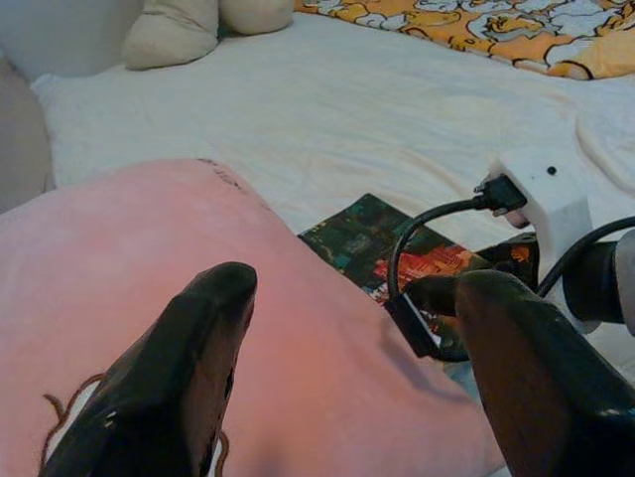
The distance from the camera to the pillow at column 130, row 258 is 243 mm.
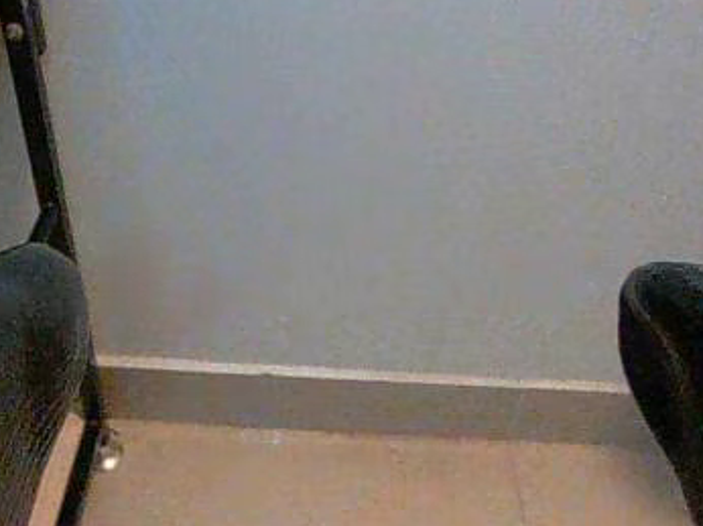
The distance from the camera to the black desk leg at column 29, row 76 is 652 mm.
